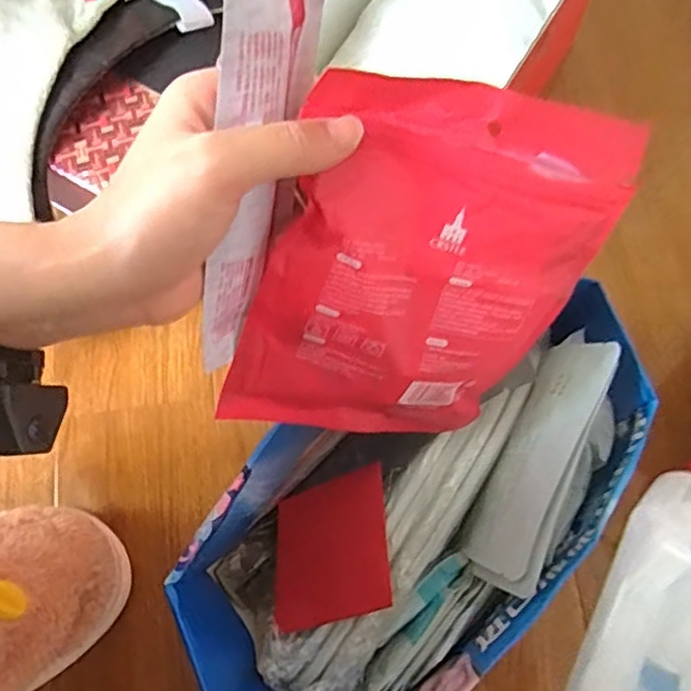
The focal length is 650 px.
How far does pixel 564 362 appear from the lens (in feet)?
1.259

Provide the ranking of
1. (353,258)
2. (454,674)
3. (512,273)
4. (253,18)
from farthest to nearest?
(454,674), (512,273), (353,258), (253,18)

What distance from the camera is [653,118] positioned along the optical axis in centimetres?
58.9

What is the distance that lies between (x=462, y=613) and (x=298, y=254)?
254 millimetres

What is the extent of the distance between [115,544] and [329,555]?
16.6cm

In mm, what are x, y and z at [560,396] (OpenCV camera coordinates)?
(122, 29, 366)

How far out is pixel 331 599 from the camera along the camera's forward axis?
39.2 cm

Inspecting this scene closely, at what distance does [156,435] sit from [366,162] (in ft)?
1.134

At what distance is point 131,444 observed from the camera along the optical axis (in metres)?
0.520

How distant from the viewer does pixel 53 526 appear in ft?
1.492

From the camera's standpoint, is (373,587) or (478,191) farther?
(373,587)

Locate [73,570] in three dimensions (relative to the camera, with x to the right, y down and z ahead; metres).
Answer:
(-0.186, 0.153, 0.441)

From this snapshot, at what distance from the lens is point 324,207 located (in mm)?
250

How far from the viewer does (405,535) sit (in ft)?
1.275

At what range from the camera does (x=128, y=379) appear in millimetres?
535

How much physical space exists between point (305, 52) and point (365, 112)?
0.033m

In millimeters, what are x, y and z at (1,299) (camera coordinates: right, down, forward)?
(-127, -17, 239)

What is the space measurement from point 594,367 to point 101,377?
385 millimetres

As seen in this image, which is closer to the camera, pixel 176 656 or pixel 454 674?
pixel 454 674

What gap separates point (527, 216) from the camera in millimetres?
274

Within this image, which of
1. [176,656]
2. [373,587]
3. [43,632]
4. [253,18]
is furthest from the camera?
[176,656]

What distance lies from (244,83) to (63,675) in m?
0.446

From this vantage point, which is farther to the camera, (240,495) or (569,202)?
(240,495)
